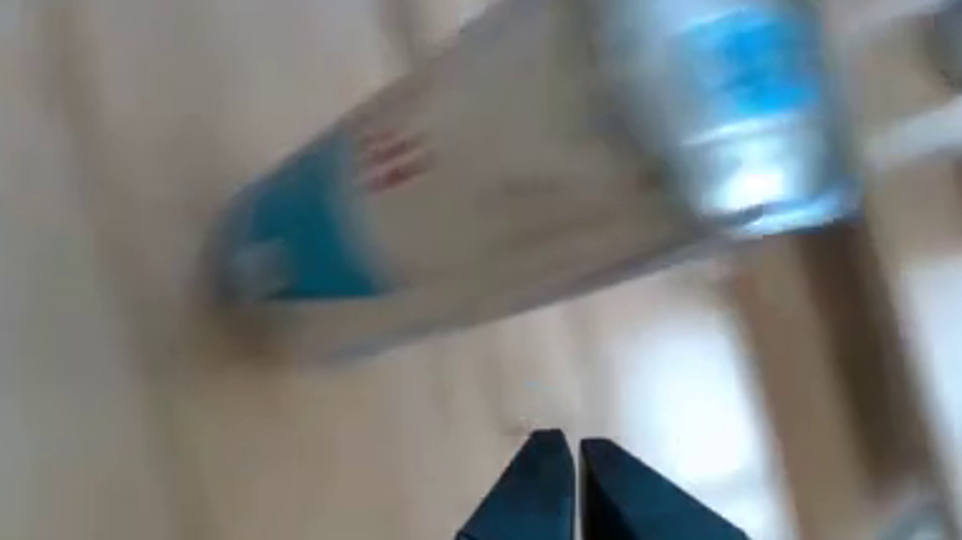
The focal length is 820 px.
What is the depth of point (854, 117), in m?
0.361
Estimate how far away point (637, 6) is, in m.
0.109
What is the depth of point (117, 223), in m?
0.187
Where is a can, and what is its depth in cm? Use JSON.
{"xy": [614, 137], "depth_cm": 11.3}
